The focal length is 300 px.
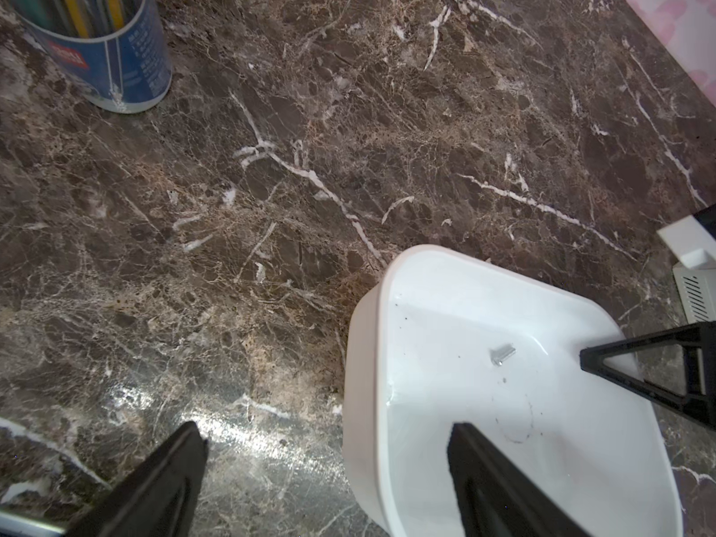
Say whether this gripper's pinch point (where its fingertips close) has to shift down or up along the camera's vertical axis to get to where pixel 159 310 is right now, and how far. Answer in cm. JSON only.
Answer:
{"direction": "up", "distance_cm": 2.2}

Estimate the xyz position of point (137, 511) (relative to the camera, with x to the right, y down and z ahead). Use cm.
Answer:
(-4.4, 4.6, 5.6)

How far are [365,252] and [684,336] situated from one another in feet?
0.782

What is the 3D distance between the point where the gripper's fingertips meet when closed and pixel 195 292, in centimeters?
16.8

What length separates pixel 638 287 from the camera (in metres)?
0.412

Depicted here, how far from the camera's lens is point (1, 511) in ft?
0.548

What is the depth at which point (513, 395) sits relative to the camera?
264 millimetres

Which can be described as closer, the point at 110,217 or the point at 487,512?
the point at 487,512

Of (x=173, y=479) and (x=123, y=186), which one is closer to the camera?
(x=173, y=479)

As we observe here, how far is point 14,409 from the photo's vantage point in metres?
0.170

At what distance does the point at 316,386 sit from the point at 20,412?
19.7 centimetres

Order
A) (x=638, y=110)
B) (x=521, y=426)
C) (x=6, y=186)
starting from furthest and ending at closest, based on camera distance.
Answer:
(x=638, y=110) → (x=521, y=426) → (x=6, y=186)

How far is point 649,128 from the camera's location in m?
0.431

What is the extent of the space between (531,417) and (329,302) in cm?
19.1

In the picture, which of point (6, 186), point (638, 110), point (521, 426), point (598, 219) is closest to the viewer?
point (6, 186)

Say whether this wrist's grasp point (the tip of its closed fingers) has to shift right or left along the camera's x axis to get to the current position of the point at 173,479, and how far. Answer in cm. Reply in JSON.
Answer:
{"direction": "left", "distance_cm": 3.4}

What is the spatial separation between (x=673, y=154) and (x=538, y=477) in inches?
17.83

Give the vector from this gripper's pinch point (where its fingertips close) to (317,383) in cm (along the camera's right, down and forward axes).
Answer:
(-2.5, 4.0, 15.4)

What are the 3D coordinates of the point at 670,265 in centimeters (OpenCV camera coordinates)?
(40.6, -0.5, 44.0)

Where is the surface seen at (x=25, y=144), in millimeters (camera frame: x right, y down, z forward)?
(-220, -77, 176)

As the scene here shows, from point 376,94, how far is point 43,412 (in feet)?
1.119

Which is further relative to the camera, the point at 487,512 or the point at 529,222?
the point at 529,222

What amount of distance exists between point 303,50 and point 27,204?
230 mm

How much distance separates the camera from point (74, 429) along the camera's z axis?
0.600 ft

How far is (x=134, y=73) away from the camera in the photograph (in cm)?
16.8

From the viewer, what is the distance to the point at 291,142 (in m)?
0.246

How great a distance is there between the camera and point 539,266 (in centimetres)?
35.0
